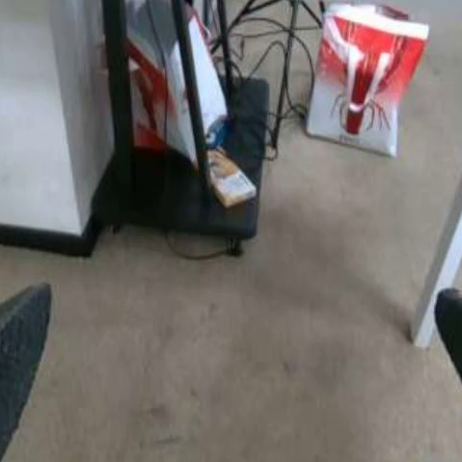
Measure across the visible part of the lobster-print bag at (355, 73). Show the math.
True size ≈ 26.2 cm
Endpoints: (317, 63), (406, 86)
Size in pixels = √((406 − 317)² + (86 − 63)²) = 92 px
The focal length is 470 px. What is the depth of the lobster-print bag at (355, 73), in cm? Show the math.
Distance from the camera = focal length × true size ÷ size in pixels = 470 × 26.2 ÷ 92 = 133.8 cm
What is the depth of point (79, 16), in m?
0.988
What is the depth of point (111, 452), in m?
0.831
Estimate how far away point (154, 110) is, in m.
1.176
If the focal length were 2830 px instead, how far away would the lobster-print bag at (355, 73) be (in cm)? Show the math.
Distance from the camera = focal length × true size ÷ size in pixels = 2830 × 26.2 ÷ 92 = 805.9 cm
